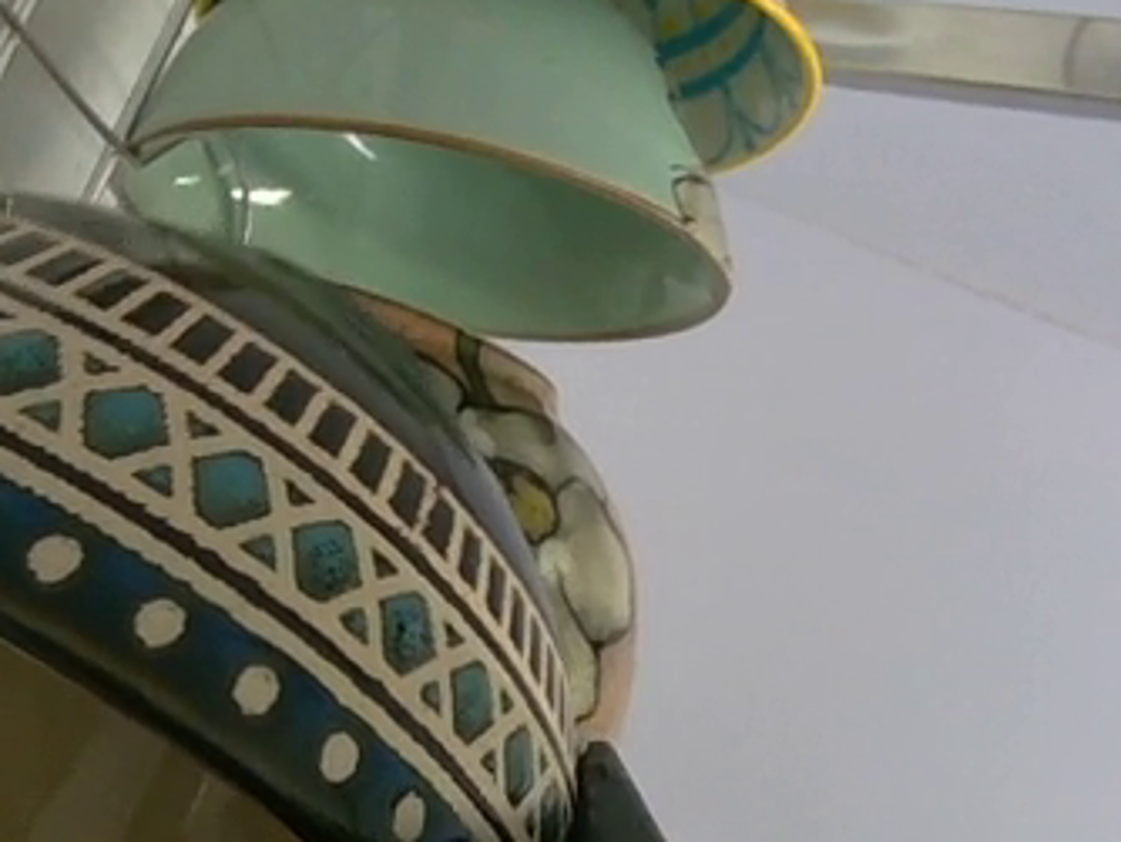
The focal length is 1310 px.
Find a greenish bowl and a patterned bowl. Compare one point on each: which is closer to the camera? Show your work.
Greenish bowl: at (421, 112), depth ≈ 20.3 cm
Patterned bowl: at (35, 555), depth ≈ 8.8 cm
Comparison: 8.8 < 20.3
Answer: patterned bowl
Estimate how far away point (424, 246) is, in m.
0.299
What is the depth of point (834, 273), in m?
0.841
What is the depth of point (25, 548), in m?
0.088
